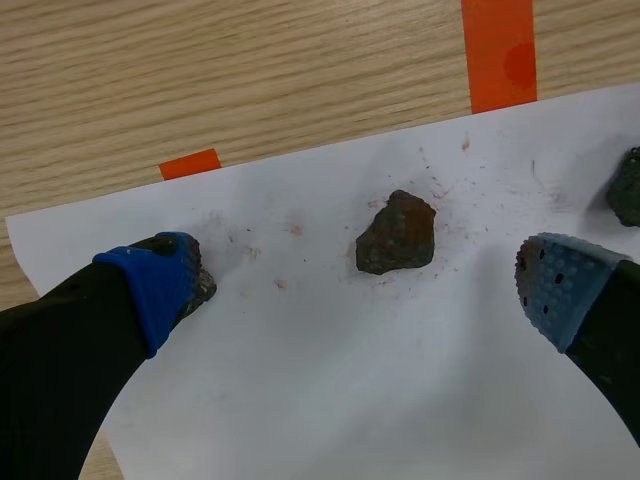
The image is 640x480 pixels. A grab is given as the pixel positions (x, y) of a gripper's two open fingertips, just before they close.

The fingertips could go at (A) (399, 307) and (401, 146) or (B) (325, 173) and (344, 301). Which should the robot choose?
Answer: A

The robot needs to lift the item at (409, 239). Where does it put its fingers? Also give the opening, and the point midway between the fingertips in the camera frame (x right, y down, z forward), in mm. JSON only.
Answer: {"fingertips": [[322, 269], [464, 194]], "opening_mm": 53, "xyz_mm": [23, -5, 131]}

